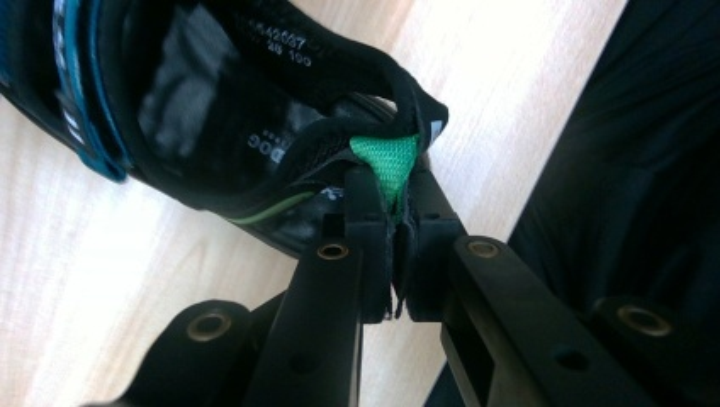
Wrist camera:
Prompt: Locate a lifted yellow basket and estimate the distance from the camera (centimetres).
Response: No lifted yellow basket visible

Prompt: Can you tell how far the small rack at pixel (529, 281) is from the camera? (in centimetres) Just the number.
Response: No small rack in view

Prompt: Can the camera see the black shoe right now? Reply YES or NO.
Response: YES

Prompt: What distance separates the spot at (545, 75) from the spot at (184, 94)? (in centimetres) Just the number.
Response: 15.2

